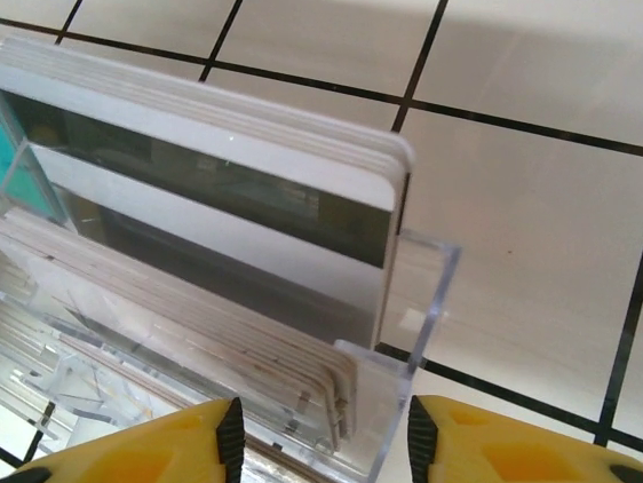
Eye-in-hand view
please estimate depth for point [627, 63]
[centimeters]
Maybe 17.8 cm.
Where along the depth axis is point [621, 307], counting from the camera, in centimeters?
Roughly 15.4 cm from the viewpoint.
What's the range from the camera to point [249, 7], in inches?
It's 9.0 in away.
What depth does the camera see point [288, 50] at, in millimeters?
216 mm from the camera.
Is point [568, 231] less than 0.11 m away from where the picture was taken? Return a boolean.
false
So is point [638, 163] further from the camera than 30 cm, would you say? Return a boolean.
false
